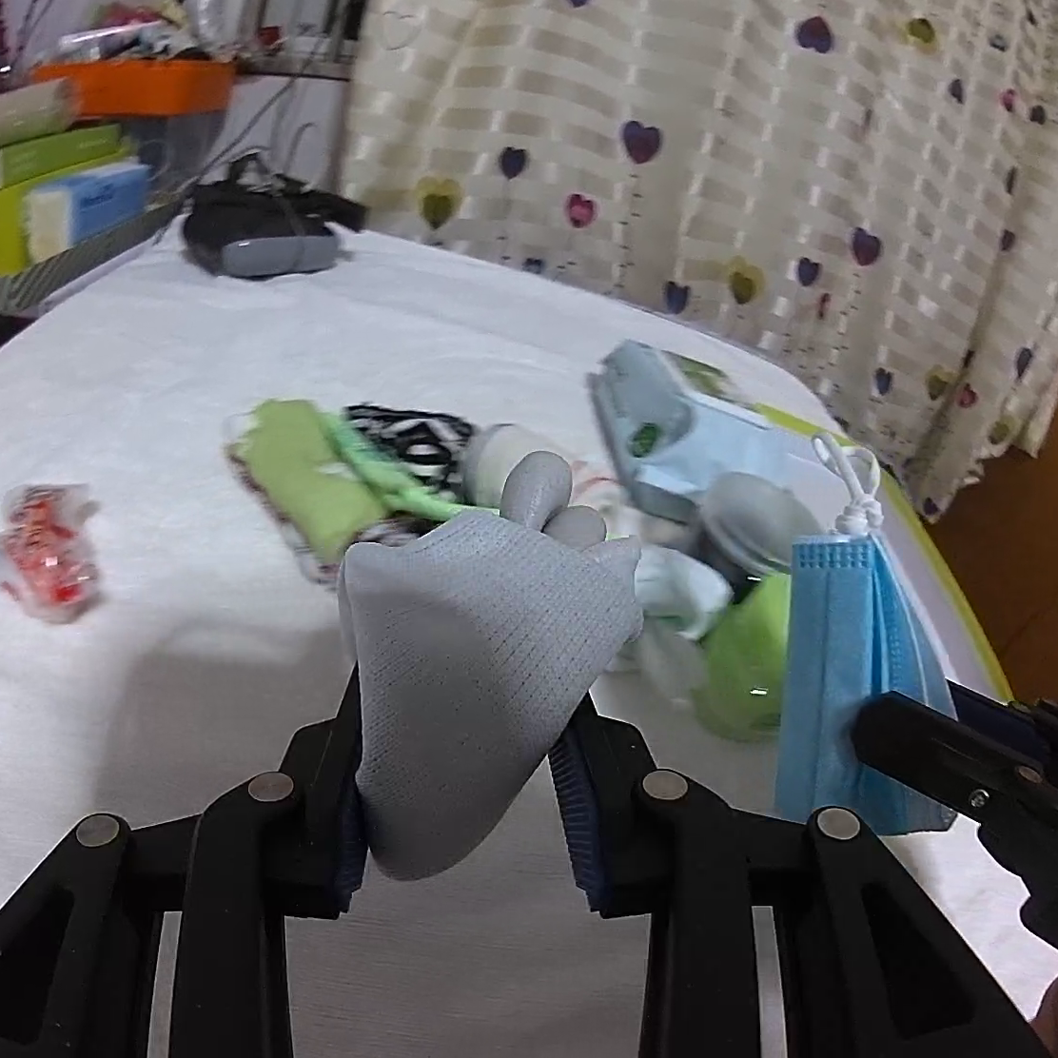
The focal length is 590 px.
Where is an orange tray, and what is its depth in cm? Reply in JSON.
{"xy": [130, 86], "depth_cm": 49.3}
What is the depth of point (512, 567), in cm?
10.1
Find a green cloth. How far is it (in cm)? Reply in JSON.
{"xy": [284, 451], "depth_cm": 24.0}
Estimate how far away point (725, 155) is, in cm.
62.1
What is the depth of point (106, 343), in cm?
33.4
